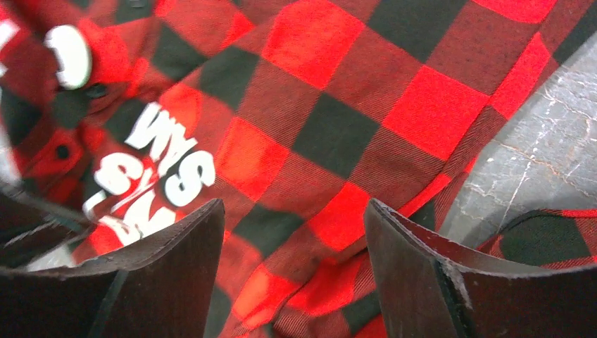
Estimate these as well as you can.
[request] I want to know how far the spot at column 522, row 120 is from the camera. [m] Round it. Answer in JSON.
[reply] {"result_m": 0.19}
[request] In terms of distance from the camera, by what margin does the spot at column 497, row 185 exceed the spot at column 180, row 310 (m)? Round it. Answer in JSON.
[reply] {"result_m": 0.10}
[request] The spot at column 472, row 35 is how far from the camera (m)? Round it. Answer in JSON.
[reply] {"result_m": 0.16}
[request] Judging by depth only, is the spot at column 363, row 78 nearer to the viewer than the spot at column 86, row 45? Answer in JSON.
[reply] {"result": true}
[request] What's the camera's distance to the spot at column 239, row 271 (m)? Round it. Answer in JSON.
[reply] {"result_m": 0.20}
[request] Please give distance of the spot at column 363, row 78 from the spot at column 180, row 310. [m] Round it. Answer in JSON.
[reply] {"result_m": 0.14}
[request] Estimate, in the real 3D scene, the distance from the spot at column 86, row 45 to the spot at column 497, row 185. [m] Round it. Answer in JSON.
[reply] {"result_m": 0.29}
